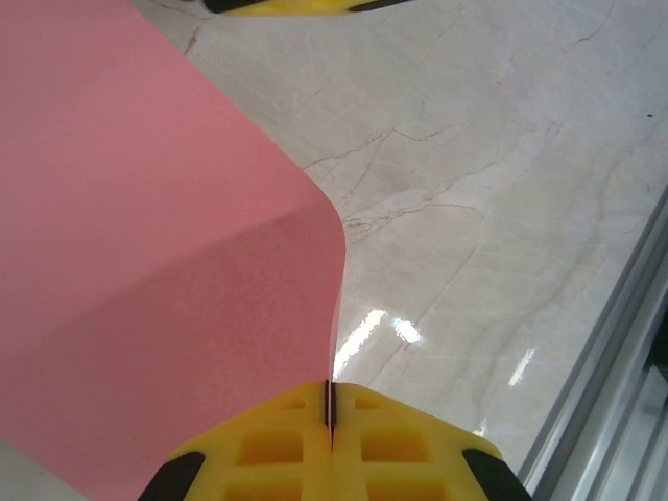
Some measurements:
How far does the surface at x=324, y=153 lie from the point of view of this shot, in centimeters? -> 16.8cm
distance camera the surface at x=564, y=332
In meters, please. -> 0.222m
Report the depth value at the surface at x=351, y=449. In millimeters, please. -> 64mm
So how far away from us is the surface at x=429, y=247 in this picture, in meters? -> 0.187m
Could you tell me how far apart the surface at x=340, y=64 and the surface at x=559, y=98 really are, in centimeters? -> 14.7cm
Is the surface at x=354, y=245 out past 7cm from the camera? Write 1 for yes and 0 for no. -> 1
